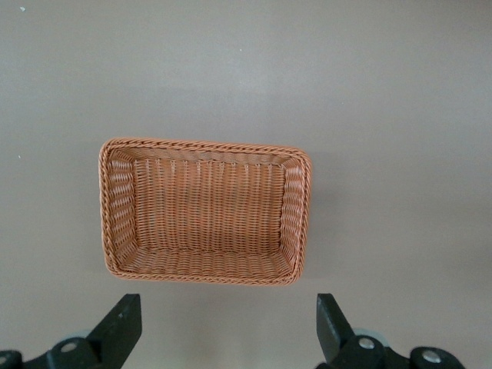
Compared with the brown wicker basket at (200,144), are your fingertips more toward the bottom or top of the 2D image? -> bottom
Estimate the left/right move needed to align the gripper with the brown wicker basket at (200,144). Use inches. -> left: 2.6 in
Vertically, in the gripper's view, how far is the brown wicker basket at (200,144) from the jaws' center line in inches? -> up: 4.1 in
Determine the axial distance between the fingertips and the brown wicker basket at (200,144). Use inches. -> 12.3 in
